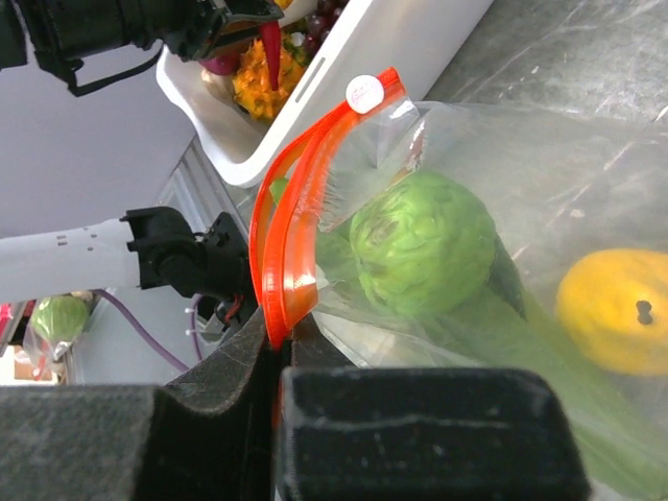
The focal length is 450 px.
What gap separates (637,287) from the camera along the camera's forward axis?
0.941 ft

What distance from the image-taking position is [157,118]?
69.6 cm

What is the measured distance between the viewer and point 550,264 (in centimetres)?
32.6

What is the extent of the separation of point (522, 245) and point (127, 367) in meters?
0.649

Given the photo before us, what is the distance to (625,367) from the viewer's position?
283 millimetres

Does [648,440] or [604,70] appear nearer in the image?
[648,440]

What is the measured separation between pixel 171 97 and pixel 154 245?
0.173 m

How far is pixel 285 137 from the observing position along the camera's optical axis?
0.340m

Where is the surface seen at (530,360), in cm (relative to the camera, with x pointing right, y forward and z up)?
(11.8, 28.0, -6.6)

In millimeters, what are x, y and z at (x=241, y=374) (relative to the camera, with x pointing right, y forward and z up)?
(-17, 81, -22)

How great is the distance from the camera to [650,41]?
327mm

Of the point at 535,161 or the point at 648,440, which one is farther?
the point at 535,161

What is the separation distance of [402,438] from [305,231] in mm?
96

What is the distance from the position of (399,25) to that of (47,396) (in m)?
0.373

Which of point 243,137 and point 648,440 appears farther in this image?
point 243,137

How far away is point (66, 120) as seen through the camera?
63.0cm

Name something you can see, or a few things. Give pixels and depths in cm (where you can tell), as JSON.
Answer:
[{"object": "yellow-orange round fruit", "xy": [641, 310], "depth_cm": 28.1}, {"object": "red-orange zipper strip", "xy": [296, 209]}, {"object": "light-green round fruit", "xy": [422, 242]}]

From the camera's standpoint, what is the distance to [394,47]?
14.16 inches
